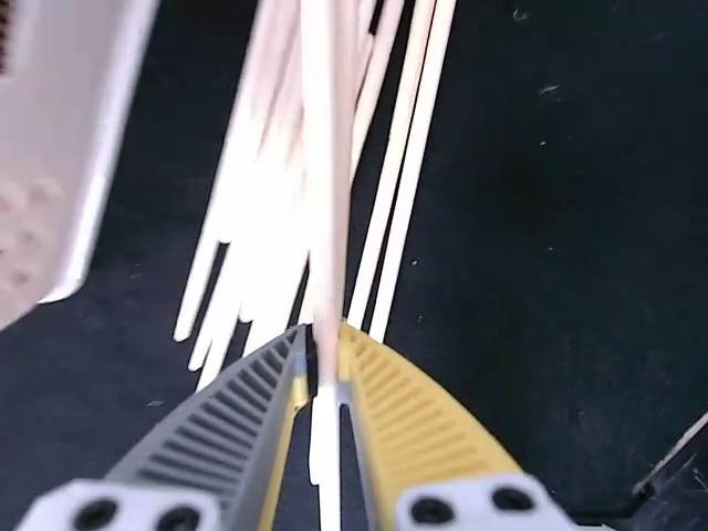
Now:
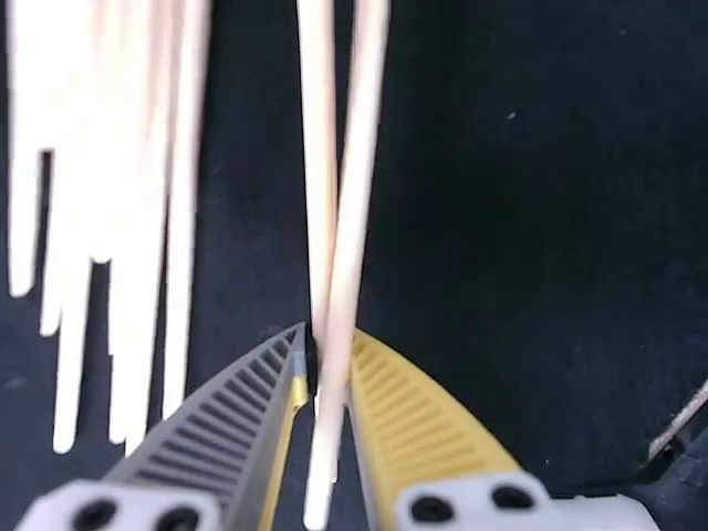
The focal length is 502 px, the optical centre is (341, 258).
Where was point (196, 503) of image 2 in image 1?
on the gripper
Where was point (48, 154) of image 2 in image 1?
[224, 244]
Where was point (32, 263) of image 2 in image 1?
[194, 319]
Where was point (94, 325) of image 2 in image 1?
[228, 365]
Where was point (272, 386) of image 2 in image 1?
on the gripper
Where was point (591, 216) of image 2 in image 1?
[595, 318]
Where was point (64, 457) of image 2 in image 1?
hidden
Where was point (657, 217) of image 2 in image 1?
[640, 323]
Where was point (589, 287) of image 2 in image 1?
[590, 367]
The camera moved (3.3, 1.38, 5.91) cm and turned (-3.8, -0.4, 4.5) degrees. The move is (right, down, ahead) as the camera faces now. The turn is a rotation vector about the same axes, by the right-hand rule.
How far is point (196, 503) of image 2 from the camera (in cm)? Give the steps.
In image 1: it moves with the camera, so can't triangulate
Estimated depth ≈ 6.9 cm
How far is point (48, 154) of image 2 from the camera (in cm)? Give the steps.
In image 1: (224, 244)
Lens distortion: small
With the camera's turn undone = (224, 244) rotated by (3.8, 0.4, -4.5) degrees = (225, 220)
Disparity in x = 225 - 48 = 177 px
Pixels from centre = 225 - 341 = -116 px
Depth = (focal length * move right - pixels from centre * move ahead) / disparity = (502 * 3.3 - (-116) * 5.91) / 177 = (1656.6 - (-685.56)) / 177 = 2342.16 / 177 = 13.2 cm
